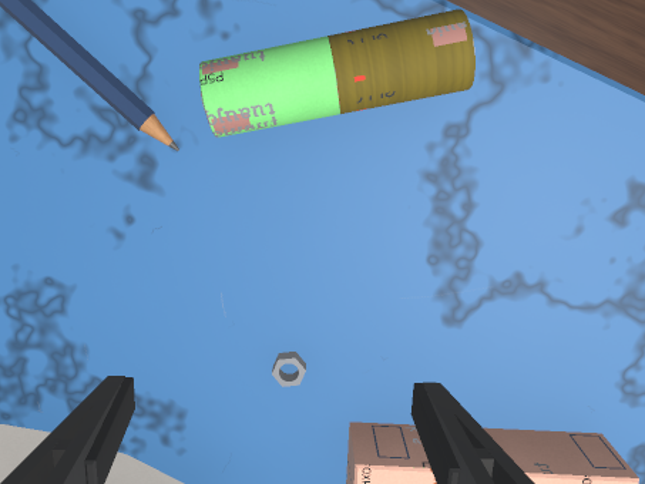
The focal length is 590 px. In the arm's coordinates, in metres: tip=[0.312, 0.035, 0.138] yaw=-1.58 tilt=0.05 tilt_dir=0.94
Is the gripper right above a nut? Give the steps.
Nut: pixel (289, 377)
Going straight down, the gripper lands at: (282, 297)
Gap right in the image ≈ 0.003 m
Gap up in the image ≈ -0.027 m
Image right, in the arm's axes = (cos(yaw), sin(yaw)) = (cos(-1.58), sin(-1.58)) = (-0.009, -1.000)
Image up, in the arm's axes = (-sin(yaw), cos(yaw)) = (1.000, -0.009)
Move = gap right × image right + gap up × image up = 0.003 × (-0.009, -1.000) + (-0.027) × (1.000, -0.009) = (-0.027, -0.003) m
Goal = tip + move = (0.312, 0.035) + (-0.027, -0.003) = (0.285, 0.032) m
Distance to move = √((-0.027)² + (-0.003)²) = 0.027 m
Lined up (within 0.02 m)? 0.027 ≥ 0.02, so no
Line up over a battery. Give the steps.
Battery: pixel (339, 73)
Going straight down, the gripper lands at: (282, 297)
Gap right in the image ≈ 0.013 m
Gap up in the image ≈ 0.069 m
Image right, in the arm's axes = (cos(yaw), sin(yaw)) = (cos(-1.58), sin(-1.58)) = (-0.009, -1.000)
Image up, in the arm's axes = (-sin(yaw), cos(yaw)) = (1.000, -0.009)
Move = gap right × image right + gap up × image up = 0.013 × (-0.009, -1.000) + 0.069 × (1.000, -0.009) = (0.069, -0.014) m
Goal = tip + move = (0.312, 0.035) + (0.069, -0.014) = (0.381, 0.021) m
Distance to move = √(0.069² + (-0.014)²) = 0.070 m
Lined up to begin with (within 0.02 m)? 0.070 ≥ 0.02, so no
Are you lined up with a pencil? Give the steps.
Pencil: pixel (70, 53)
Going straight down, the gripper lands at: (282, 297)
Gap right in the image ≈ -0.062 m
Gap up in the image ≈ 0.073 m
Image right, in the arm's axes = (cos(yaw), sin(yaw)) = (cos(-1.58), sin(-1.58)) = (-0.009, -1.000)
Image up, in the arm's axes = (-sin(yaw), cos(yaw)) = (1.000, -0.009)
Move = gap right × image right + gap up × image up = -0.062 × (-0.009, -1.000) + 0.073 × (1.000, -0.009) = (0.074, 0.061) m
Goal = tip + move = (0.312, 0.035) + (0.074, 0.061) = (0.386, 0.096) m
Distance to move = √(0.074² + 0.061²) = 0.096 m
Lined up (within 0.02 m)? 0.096 ≥ 0.02, so no
